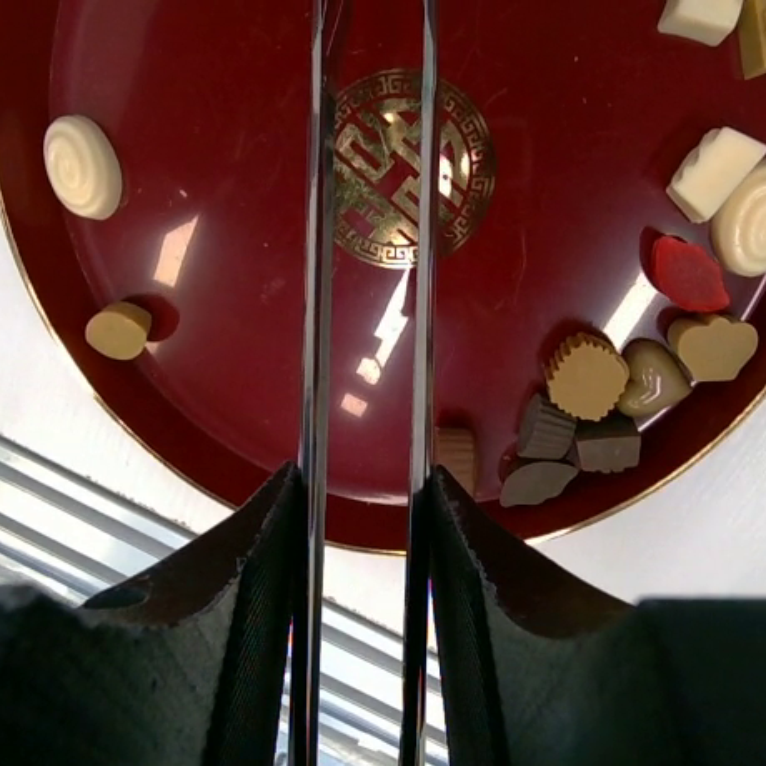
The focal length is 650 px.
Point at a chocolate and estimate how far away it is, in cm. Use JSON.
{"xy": [545, 437], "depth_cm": 25.0}
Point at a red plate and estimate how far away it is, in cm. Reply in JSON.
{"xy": [575, 109], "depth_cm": 22.4}
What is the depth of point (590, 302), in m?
0.246
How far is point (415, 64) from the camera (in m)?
0.227
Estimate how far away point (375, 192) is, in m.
0.244
